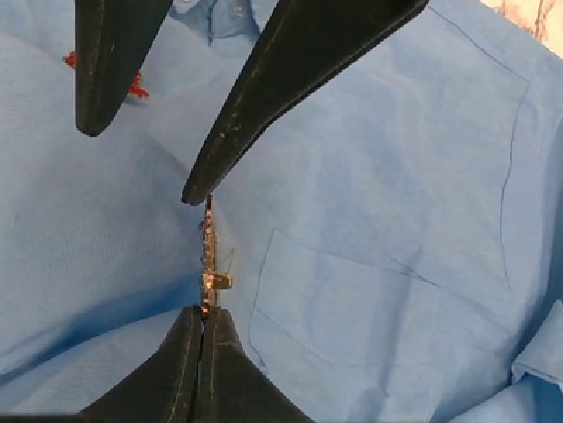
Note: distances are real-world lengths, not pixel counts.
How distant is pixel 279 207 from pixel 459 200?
0.117m

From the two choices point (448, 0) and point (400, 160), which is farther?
point (448, 0)

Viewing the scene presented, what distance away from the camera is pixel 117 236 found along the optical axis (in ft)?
0.655

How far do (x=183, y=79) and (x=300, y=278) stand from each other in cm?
12.6

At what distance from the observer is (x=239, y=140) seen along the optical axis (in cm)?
12.0

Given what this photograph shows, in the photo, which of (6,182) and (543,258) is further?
(543,258)

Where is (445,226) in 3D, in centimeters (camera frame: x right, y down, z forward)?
(9.9, 1.0, 34.4)

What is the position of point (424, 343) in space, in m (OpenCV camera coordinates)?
(0.082, 0.077, 0.323)

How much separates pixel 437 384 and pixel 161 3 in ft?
0.868

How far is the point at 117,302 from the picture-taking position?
198mm

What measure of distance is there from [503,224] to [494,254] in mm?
20

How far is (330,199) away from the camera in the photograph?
0.323 meters

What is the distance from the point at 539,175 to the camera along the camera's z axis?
368 mm

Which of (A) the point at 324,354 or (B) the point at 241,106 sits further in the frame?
(A) the point at 324,354

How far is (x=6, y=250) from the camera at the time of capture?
201 mm

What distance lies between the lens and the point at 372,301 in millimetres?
319

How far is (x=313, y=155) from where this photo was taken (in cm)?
32.4
